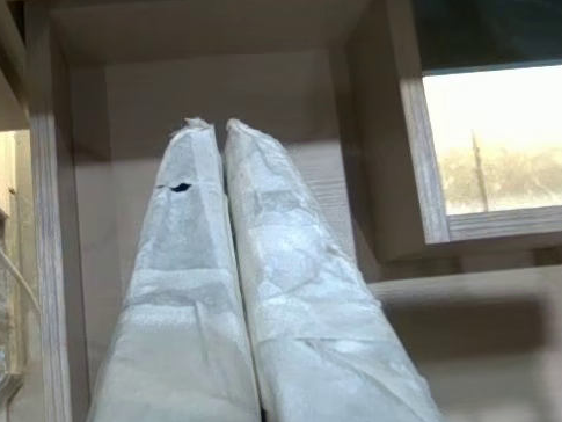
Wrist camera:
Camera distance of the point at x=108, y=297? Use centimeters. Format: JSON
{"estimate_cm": 60.8}

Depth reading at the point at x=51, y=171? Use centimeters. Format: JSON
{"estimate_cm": 50.0}

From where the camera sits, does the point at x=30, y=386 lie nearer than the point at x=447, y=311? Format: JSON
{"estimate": false}

